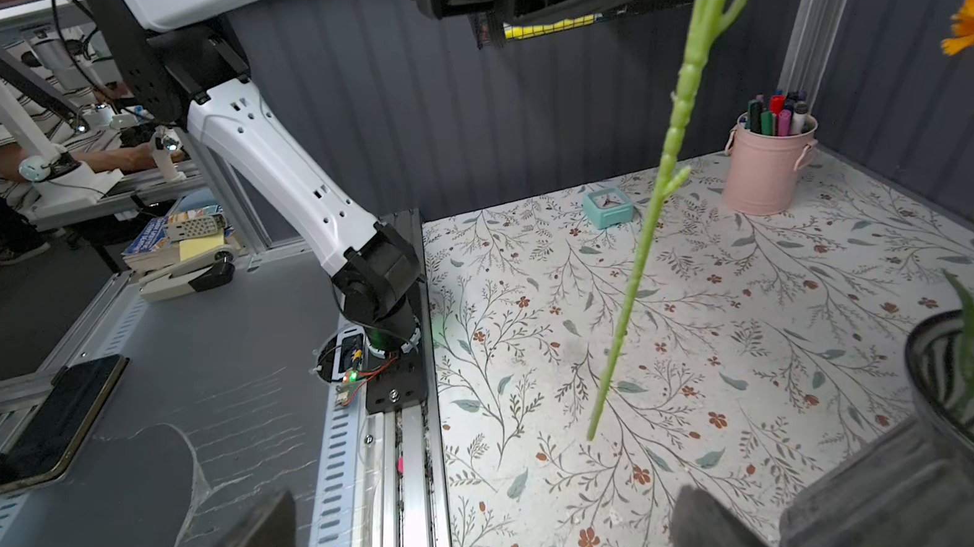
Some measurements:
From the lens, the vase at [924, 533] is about 22.1 centimeters away.
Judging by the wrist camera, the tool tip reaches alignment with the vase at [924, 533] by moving down.
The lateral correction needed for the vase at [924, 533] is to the right.
